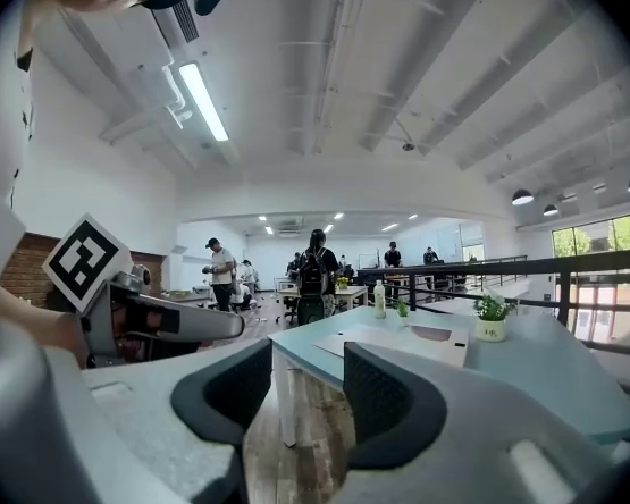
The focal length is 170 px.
The estimated depth of the spot at (363, 317) from the camera is 0.90 metres.
The camera is separated from the spot at (328, 126) by 2.31 metres.
Going straight from the spot at (328, 126) to the spot at (305, 343) covers 2.85 metres.
